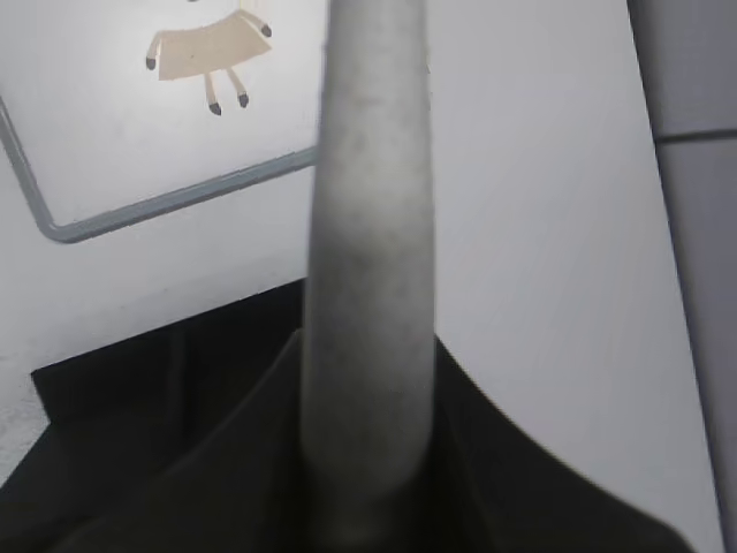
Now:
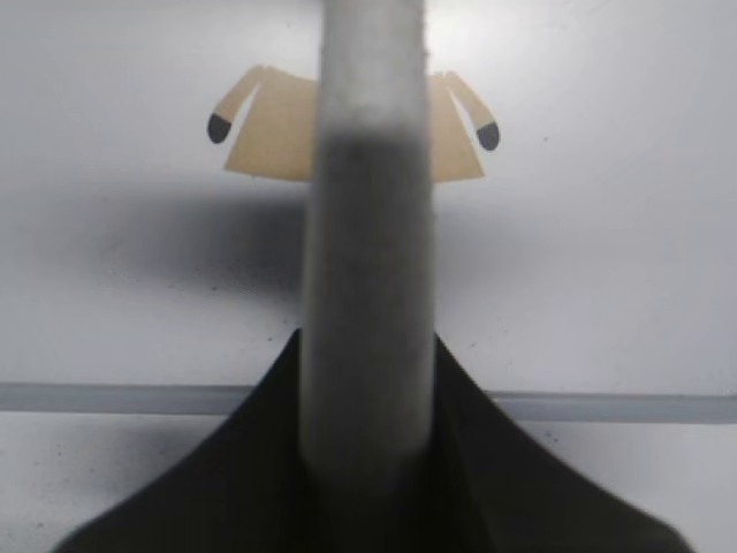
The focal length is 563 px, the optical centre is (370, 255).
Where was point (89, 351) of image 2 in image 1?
[125, 189]
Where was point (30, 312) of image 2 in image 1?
[91, 179]
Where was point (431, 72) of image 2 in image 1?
[232, 11]
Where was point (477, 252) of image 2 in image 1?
[281, 82]
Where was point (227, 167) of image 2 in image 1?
[160, 78]
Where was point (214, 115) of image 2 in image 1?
[147, 58]
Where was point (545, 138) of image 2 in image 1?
[288, 25]
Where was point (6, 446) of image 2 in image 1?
[96, 262]
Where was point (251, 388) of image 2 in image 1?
on the gripper
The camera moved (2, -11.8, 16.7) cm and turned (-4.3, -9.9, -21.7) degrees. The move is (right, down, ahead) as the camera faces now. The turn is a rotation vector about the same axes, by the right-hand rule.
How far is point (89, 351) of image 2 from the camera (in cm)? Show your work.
Match in image 1: (125, 189)
Lens distortion: small
With the camera's turn undone = (125, 189) rotated by (4.3, 9.9, 21.7) degrees = (276, 86)
Disparity in y = 86 − 351 = -265 px
Pixels from centre = 86 − 255 = -169 px
Depth = (focal length × move down − pixels from centre × move ahead) / disparity = (563 × (-11.8) − (-169) × 16.7) / (-265) = (-6643.4 − (-2822.3)) / (-265) = -3821.1 / (-265) = 14.4 cm
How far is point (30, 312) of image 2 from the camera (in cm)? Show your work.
Match in image 1: (91, 179)
Lens distortion: small
With the camera's turn undone = (91, 179) rotated by (4.3, 9.9, 21.7) degrees = (250, 66)
Disparity in y = 66 − 312 = -246 px
Pixels from centre = 66 − 255 = -189 px
Depth = (focal length × move down − pixels from centre × move ahead) / disparity = (563 × (-11.8) − (-189) × 16.7) / (-246) = (-6643.4 − (-3156.3)) / (-246) = -3487.1 / (-246) = 14.2 cm
